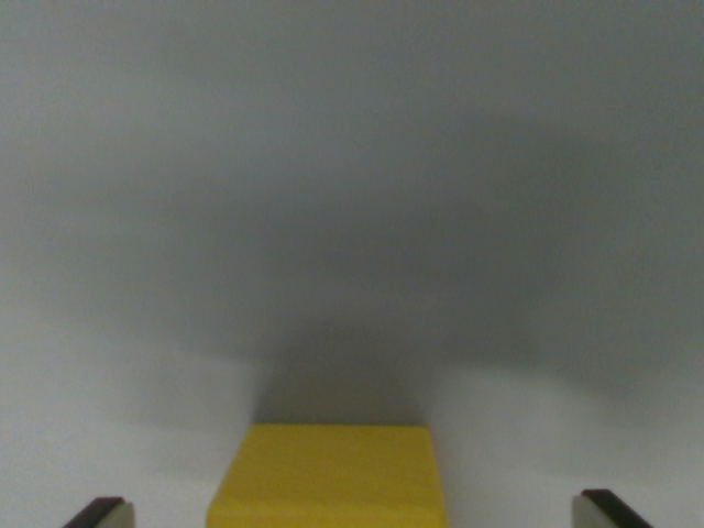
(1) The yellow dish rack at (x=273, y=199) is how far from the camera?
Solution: I can't see the yellow dish rack here.
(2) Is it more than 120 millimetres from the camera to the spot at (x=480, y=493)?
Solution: Yes
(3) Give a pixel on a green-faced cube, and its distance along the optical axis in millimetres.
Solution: The camera can't see the green-faced cube from here.
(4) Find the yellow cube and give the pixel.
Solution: (x=330, y=476)
